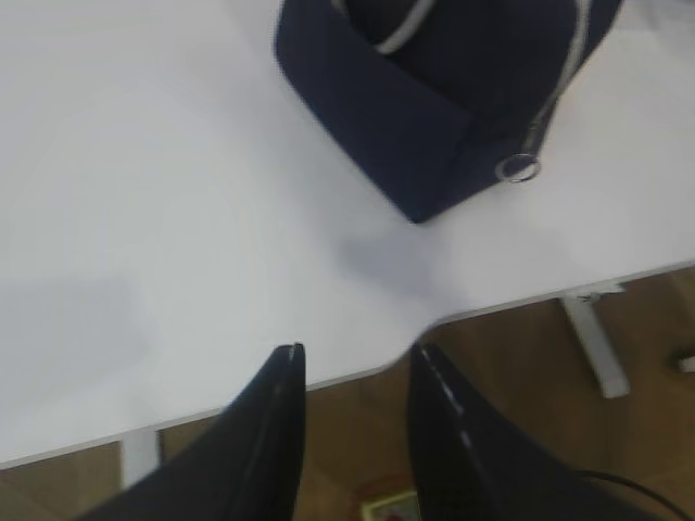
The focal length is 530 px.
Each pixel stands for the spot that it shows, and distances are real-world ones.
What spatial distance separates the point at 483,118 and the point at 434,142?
0.03 metres

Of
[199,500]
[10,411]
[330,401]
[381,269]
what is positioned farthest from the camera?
[330,401]

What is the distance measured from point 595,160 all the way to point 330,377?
0.33m

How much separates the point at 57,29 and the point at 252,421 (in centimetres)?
54.3

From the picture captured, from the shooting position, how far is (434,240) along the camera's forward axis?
43.7 cm

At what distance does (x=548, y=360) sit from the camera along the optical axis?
124.2 centimetres

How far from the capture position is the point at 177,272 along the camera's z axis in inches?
15.52

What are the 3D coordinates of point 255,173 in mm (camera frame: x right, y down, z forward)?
(-77, -59, 448)

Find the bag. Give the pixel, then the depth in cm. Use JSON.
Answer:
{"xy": [434, 109], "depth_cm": 34.2}

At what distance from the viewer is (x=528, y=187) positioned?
48.0 cm

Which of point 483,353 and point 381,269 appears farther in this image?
point 483,353

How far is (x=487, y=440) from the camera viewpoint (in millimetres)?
79

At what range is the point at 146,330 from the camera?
14.57 inches

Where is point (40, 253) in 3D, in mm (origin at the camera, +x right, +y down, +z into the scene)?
(-221, 8, 388)

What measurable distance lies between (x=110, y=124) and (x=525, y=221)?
363mm

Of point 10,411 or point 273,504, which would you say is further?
point 10,411

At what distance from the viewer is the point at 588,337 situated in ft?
4.12

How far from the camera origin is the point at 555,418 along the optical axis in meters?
1.17
